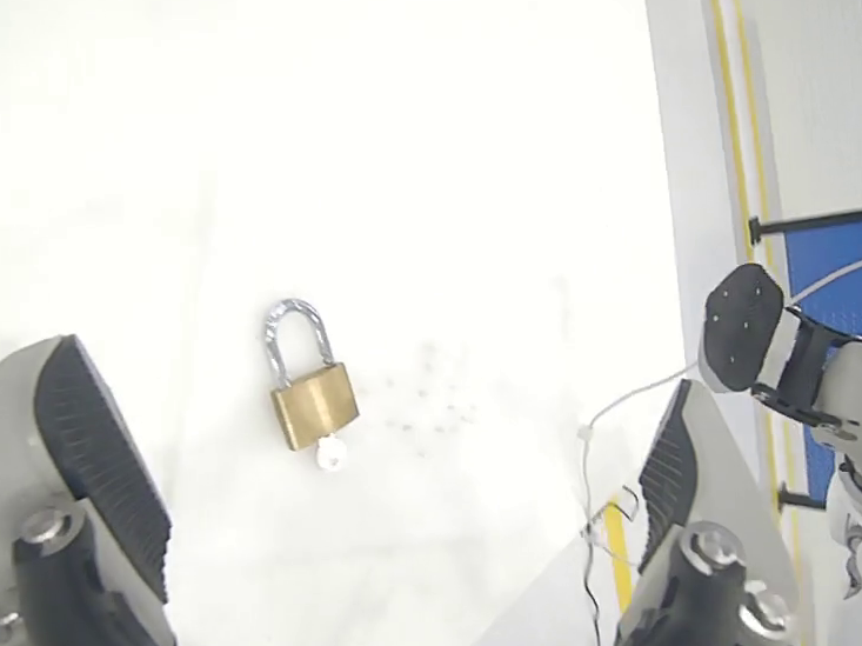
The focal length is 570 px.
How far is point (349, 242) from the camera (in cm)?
32.6
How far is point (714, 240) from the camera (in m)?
2.567
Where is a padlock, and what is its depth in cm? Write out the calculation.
Location: (316, 404)
Endpoints: (281, 300), (326, 437)
Span in the image = sqrt((326 - 281)^2 + (437 - 300)^2) = 144 px
True span: about 7.7 cm
Depth = focal length * true span / span in the image = 570 * 7.7 / 144 = 30.5 cm
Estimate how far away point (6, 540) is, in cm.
8.2
